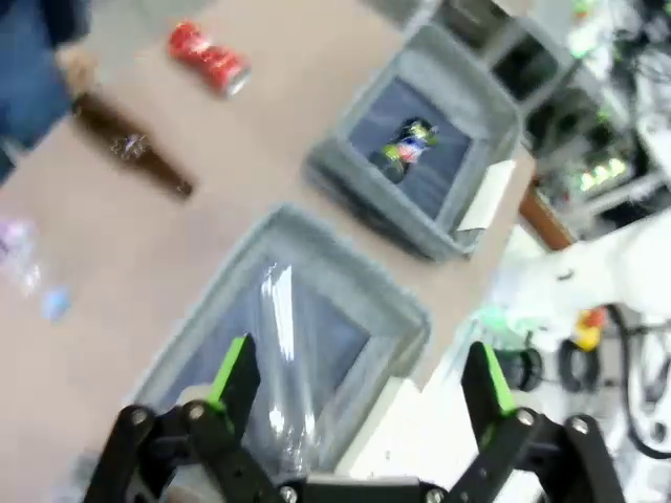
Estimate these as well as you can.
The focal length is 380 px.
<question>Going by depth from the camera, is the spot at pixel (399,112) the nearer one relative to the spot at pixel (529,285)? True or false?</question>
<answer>true</answer>
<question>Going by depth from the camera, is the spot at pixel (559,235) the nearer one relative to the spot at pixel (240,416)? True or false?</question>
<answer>false</answer>
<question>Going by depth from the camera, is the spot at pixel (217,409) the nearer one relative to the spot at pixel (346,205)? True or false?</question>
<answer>true</answer>
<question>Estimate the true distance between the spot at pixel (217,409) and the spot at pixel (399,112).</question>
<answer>It's about 48.1 cm.</answer>
